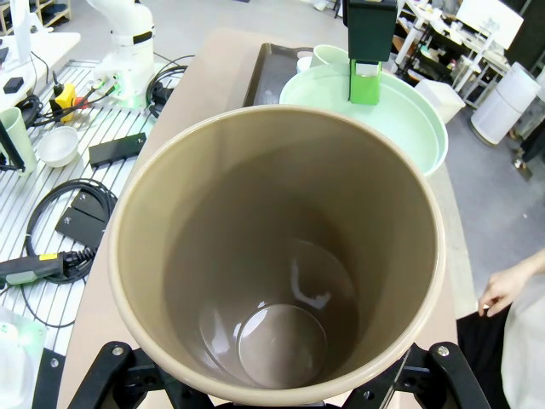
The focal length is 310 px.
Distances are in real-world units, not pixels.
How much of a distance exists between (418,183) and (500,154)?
11.390 feet

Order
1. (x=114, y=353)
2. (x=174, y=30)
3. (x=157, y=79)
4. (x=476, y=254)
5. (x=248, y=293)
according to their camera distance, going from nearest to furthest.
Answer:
(x=114, y=353), (x=248, y=293), (x=157, y=79), (x=476, y=254), (x=174, y=30)

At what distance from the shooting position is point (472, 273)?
1668 millimetres

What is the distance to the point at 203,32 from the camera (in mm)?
2359

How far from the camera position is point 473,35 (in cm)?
230.7

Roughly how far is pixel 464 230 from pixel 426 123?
2045 mm

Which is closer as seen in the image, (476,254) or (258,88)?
(258,88)

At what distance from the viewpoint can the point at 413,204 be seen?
9.1cm

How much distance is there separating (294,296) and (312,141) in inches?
3.35

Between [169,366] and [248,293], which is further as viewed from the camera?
[248,293]

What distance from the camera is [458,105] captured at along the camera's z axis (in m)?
2.243

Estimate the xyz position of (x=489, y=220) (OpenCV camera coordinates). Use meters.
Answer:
(1.657, 0.047, 1.992)

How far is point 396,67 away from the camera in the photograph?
2715 mm

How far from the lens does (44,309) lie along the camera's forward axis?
0.445 m

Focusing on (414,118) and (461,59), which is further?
(461,59)

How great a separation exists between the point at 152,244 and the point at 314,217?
7.0 cm

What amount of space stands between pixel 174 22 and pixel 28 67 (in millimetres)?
2184

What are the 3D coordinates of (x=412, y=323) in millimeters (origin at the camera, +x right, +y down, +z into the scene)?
(32, 25, 63)

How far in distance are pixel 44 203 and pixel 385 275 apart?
698 mm

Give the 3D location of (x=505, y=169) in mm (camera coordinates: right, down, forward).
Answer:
(2320, -454, 2480)

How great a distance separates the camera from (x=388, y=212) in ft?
0.345

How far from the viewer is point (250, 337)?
150mm

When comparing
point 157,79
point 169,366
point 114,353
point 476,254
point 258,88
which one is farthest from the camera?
point 476,254
